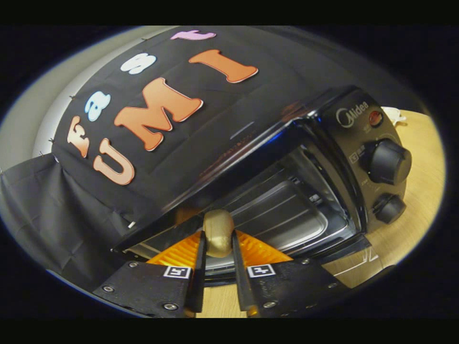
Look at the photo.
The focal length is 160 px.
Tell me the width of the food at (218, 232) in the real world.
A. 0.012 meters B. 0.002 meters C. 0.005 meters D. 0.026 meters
D.

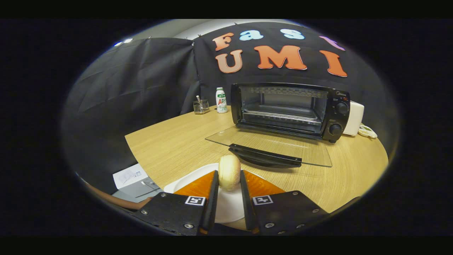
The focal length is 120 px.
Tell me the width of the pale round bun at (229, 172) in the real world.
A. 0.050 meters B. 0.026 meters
B.

